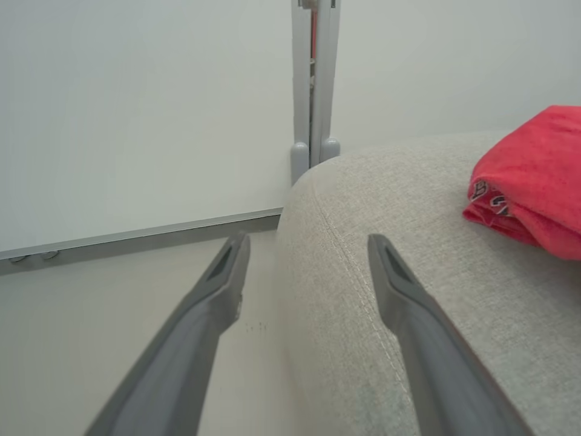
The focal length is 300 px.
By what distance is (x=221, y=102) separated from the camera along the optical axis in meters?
0.548

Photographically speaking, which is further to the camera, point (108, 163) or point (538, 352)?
point (108, 163)

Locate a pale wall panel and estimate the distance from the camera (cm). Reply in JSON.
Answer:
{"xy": [92, 122], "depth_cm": 52.1}

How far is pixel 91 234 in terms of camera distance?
2.120 feet

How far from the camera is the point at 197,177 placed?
0.623 meters

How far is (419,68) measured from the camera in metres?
0.588

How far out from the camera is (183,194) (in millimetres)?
638

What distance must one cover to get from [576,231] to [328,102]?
1.653 feet

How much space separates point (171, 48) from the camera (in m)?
0.485

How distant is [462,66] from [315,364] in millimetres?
649

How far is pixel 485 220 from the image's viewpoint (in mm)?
212

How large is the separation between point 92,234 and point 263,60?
50.6 cm

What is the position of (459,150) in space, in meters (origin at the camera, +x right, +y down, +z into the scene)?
(0.174, -0.070, 0.307)

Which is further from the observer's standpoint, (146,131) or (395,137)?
(395,137)

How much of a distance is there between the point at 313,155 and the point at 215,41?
0.889 ft

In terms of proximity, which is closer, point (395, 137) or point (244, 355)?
point (244, 355)

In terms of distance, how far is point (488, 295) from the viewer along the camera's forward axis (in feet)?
0.562

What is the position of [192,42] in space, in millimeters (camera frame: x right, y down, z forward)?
(-155, -276, 487)

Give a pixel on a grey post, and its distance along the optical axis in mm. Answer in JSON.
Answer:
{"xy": [324, 79], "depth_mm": 561}
